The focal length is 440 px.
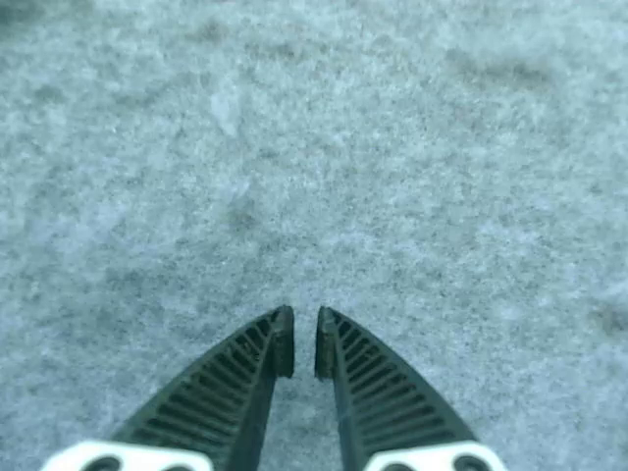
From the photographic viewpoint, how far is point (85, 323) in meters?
0.133

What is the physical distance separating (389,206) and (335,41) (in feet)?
0.194

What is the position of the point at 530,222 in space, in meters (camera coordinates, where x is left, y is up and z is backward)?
(-0.066, 0.004, -0.142)

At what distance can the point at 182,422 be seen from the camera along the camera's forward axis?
0.083 meters

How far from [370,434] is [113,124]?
122 millimetres

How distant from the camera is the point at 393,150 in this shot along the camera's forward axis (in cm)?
14.4

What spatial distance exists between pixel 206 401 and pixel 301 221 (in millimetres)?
66

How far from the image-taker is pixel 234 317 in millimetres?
135

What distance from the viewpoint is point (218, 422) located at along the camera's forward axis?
0.085 metres

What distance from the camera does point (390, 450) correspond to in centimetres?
7.6

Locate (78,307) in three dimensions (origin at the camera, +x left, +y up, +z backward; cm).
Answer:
(7.5, -2.2, -13.4)

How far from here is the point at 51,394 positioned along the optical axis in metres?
0.130

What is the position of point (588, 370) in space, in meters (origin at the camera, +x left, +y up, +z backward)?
(-0.080, -0.041, -0.136)

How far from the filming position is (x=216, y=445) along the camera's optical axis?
0.078 meters

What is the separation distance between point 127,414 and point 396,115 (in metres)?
0.125

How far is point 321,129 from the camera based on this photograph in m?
0.145

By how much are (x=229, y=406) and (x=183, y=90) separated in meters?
0.103

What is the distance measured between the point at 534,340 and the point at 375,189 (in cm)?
6.7
